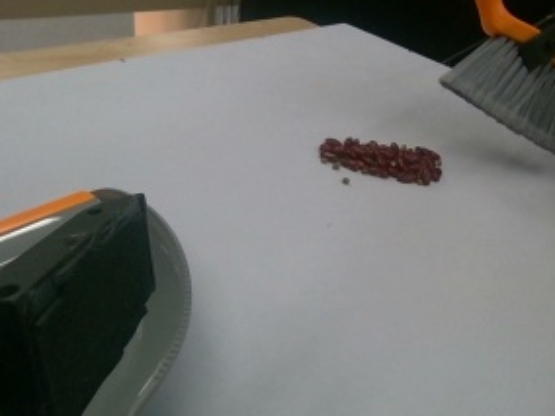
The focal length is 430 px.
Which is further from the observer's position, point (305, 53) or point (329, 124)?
point (305, 53)

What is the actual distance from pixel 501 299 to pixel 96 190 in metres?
0.25

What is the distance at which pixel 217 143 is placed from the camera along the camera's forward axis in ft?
1.10

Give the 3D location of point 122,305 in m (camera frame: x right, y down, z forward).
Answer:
(-0.028, 0.017, 0.079)

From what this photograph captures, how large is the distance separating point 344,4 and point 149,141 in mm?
996

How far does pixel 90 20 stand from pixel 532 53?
155.8 centimetres

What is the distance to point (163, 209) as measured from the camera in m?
0.27

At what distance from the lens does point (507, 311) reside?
0.781 feet

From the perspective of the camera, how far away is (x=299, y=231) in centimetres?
26.9

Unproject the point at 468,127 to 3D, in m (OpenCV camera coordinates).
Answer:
(0.205, -0.086, 0.438)

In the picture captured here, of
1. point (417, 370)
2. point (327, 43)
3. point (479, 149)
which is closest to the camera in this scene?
point (417, 370)

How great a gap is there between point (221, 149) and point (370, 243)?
137 millimetres

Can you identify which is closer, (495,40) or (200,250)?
(200,250)

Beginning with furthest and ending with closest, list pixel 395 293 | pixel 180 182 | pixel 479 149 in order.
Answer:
pixel 479 149, pixel 180 182, pixel 395 293

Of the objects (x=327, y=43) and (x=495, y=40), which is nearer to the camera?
(x=495, y=40)

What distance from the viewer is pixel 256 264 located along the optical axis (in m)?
0.24

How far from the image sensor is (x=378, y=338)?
213mm

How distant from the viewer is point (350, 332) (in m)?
0.21

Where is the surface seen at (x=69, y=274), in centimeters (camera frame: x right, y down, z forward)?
(-3.0, 1.0, 6.5)

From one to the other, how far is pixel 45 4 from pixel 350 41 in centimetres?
118.6

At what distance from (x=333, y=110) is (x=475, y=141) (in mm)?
149

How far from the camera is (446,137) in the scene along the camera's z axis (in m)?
0.41

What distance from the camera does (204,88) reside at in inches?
16.20
